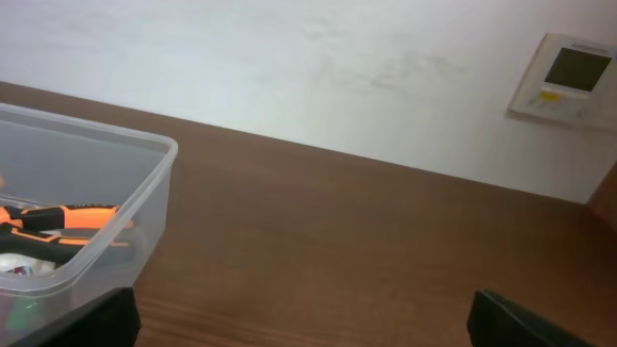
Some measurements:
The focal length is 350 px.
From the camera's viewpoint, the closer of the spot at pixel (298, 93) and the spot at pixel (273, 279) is the spot at pixel (273, 279).
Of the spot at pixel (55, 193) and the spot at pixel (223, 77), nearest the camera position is the spot at pixel (55, 193).
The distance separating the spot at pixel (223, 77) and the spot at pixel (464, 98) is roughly 16.0 inches.
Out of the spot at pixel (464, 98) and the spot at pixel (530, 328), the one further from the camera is the spot at pixel (464, 98).
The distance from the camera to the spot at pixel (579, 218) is 24.0 inches.
